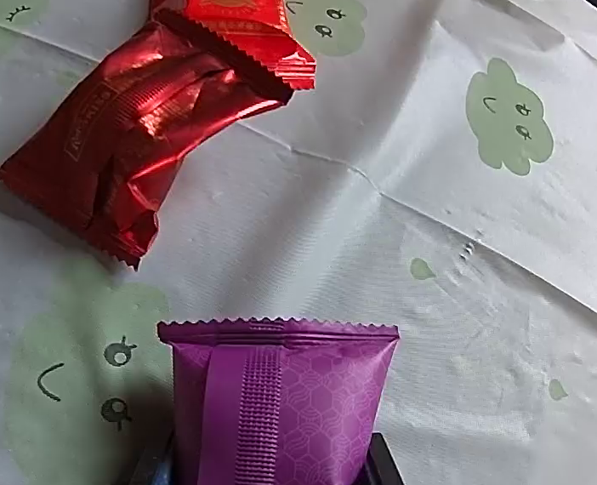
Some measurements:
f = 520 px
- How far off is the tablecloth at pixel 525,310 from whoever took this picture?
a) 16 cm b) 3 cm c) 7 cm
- a
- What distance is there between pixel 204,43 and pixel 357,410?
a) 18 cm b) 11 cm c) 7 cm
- b
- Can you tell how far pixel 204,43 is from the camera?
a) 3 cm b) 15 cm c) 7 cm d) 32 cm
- b
